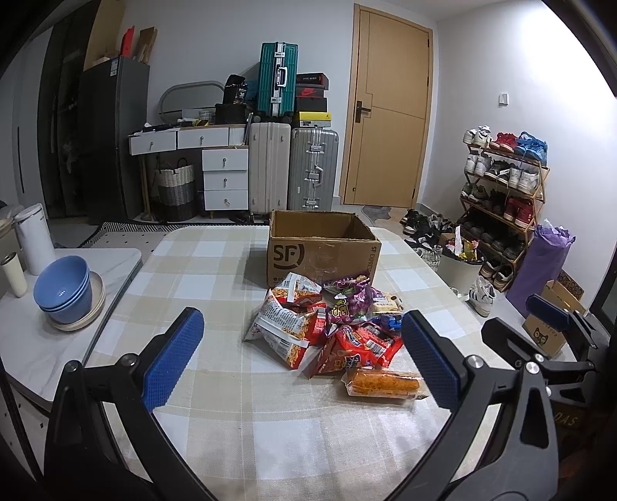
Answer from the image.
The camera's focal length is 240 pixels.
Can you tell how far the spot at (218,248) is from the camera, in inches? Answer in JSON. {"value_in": 30.9}
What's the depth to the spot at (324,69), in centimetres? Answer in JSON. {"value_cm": 238.2}
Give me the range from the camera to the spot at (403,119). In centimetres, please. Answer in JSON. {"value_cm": 278.5}
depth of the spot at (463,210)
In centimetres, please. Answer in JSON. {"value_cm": 232.8}
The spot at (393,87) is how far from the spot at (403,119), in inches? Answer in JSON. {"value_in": 19.0}
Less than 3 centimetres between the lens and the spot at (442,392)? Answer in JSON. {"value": false}
